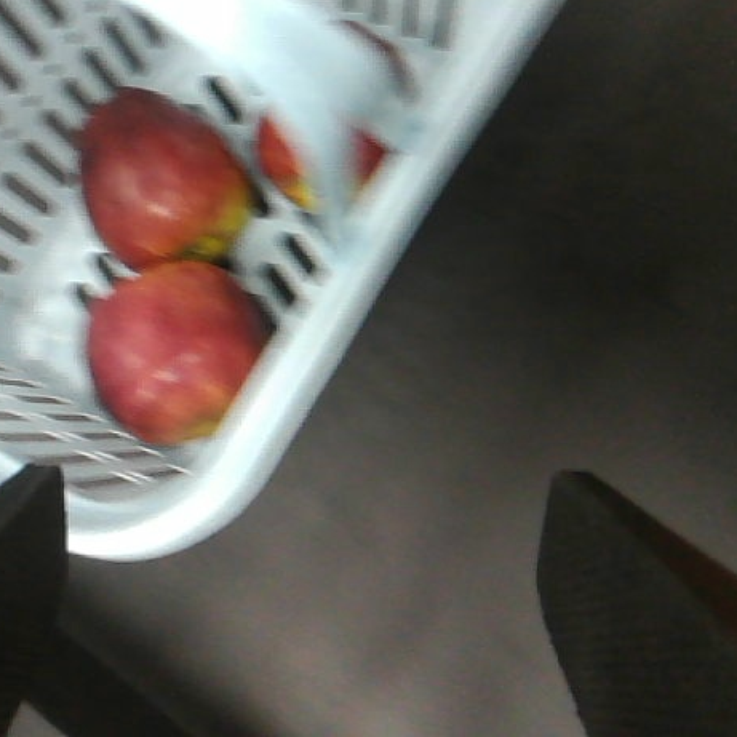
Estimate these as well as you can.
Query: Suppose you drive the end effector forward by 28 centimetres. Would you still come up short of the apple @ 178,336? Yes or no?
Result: no
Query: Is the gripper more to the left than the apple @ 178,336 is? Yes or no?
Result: no
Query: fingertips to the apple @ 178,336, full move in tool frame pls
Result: left 5.2 centimetres, down 4.4 centimetres and forward 19.0 centimetres
